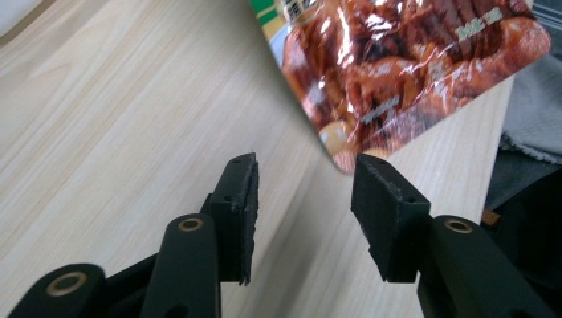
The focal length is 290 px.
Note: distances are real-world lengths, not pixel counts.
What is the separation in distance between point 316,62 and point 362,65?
0.081 ft

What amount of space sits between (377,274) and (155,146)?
12.5cm

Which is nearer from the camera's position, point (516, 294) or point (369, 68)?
point (516, 294)

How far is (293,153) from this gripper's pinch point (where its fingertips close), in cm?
3.8

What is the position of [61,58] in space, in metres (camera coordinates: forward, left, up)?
(0.167, 0.129, 0.059)

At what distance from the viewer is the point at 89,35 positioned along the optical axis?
0.174 meters

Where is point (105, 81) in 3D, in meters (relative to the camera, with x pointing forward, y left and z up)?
(0.162, 0.100, 0.044)

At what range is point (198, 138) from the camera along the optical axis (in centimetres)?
15.1

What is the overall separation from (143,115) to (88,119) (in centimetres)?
3.0

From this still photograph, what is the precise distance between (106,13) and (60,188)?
114 mm

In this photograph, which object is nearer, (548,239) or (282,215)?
(282,215)

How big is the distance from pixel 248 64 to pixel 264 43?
0.018m

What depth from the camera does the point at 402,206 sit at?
0.072 meters

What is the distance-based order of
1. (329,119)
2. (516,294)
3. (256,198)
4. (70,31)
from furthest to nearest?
1. (70,31)
2. (329,119)
3. (256,198)
4. (516,294)

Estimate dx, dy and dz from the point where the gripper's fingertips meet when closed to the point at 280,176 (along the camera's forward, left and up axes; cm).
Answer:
(3.1, 1.0, -0.1)

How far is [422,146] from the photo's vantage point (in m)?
0.152

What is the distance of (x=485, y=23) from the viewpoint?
170 mm

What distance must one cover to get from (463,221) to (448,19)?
0.146m

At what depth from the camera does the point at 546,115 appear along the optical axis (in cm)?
24.4

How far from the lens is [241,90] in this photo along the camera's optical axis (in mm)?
162

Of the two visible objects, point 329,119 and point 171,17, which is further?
point 171,17

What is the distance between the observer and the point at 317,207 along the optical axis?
140mm

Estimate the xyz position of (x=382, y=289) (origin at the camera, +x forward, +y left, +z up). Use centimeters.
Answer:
(12.7, -4.5, -5.8)

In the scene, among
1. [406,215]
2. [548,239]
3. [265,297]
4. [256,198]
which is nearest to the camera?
[406,215]

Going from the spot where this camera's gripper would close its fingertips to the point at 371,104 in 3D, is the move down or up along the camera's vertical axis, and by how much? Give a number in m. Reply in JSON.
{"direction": "up", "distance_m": 0.036}

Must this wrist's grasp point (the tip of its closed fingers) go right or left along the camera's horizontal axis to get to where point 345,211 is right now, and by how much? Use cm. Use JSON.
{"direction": "right", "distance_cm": 2.1}

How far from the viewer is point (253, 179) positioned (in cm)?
9.5
